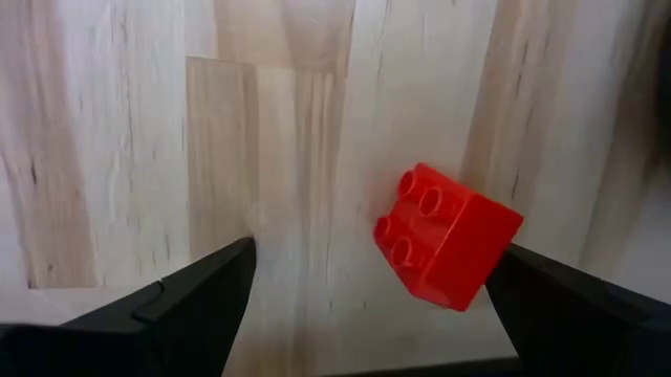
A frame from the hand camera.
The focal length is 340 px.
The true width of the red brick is 1.3 in.
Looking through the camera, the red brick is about 3.1 in away.
